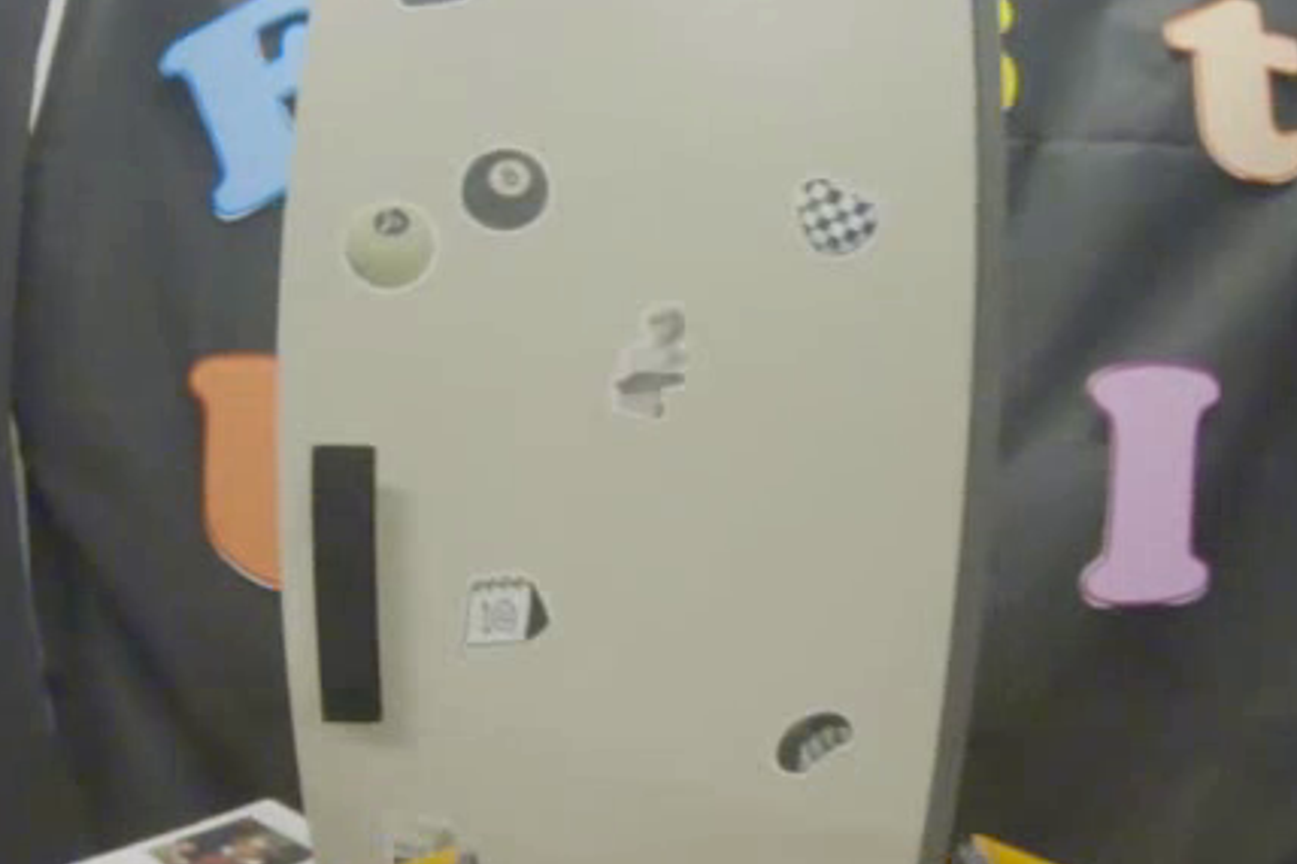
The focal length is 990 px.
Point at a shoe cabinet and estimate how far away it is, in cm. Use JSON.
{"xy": [662, 471], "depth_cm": 49.6}
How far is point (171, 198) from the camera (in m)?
1.08
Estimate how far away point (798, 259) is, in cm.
49.2
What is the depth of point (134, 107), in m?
1.08
